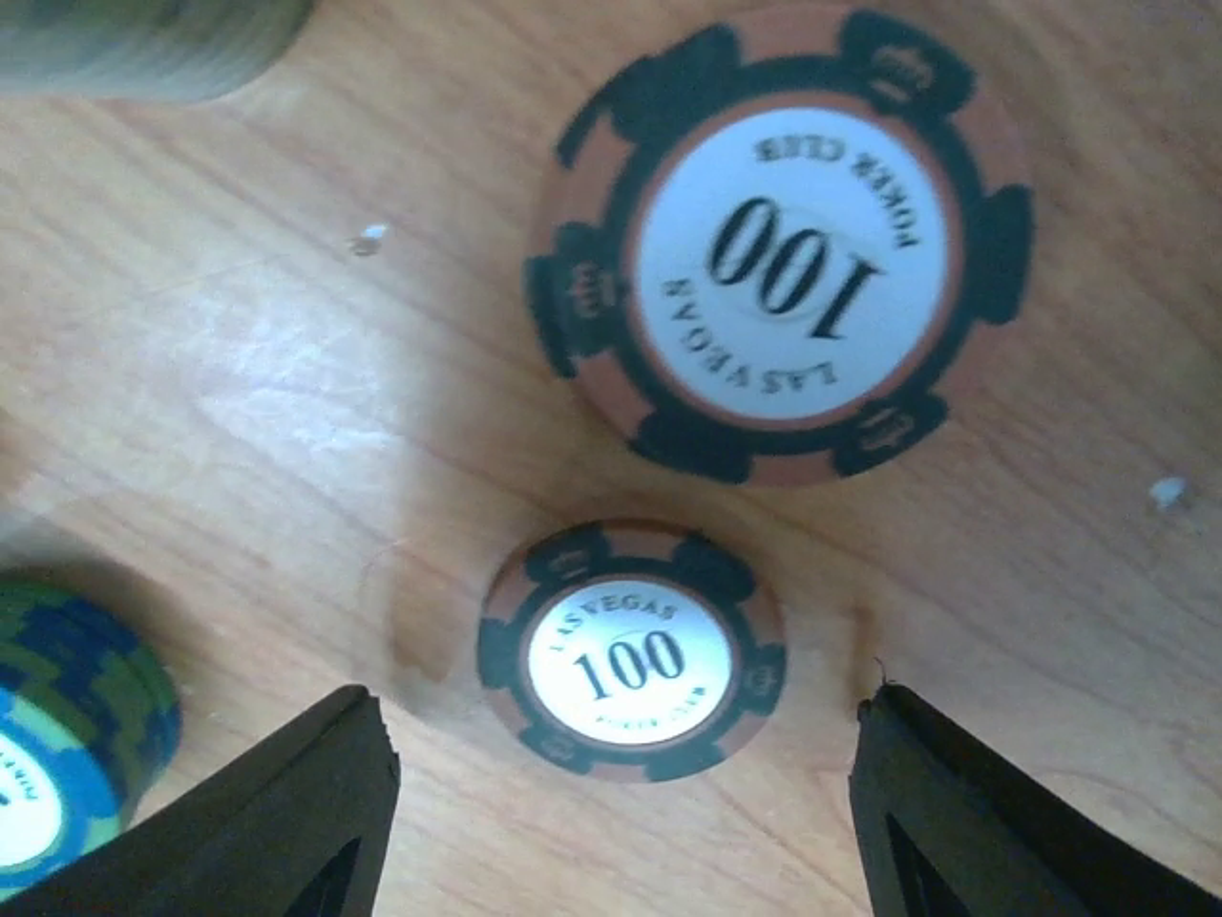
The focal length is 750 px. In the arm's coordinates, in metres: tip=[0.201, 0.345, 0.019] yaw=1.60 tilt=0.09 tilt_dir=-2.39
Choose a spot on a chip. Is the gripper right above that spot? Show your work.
Chip: pixel (778, 262)
Spot straight below the gripper: (621, 709)
Error right in the picture ≈ 0.014 m
Error up in the picture ≈ 0.060 m
Picture right, in the arm's axes = (cos(yaw), sin(yaw)) = (cos(1.60), sin(1.60)) = (-0.029, 1.000)
Picture up, in the arm's axes = (-sin(yaw), cos(yaw)) = (-1.000, -0.029)
Move = error right * picture right + error up * picture up = 0.014 * (-0.029, 1.000) + 0.060 * (-1.000, -0.029) = (-0.060, 0.012) m
Target = tip + move = (0.201, 0.345) + (-0.060, 0.012) = (0.141, 0.357) m
Length of the move = sqrt((-0.060)^2 + 0.012^2) = 0.061 m
Lined up (within 0.02 m)? 0.061 >= 0.02, so no
